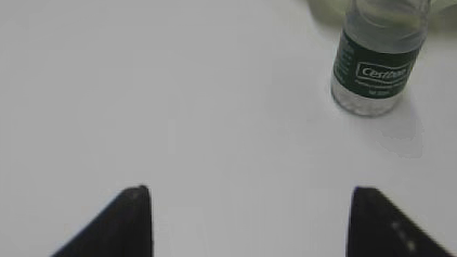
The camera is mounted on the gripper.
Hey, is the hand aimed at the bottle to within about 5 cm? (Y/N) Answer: N.
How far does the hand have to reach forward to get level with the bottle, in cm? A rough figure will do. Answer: 28 cm.
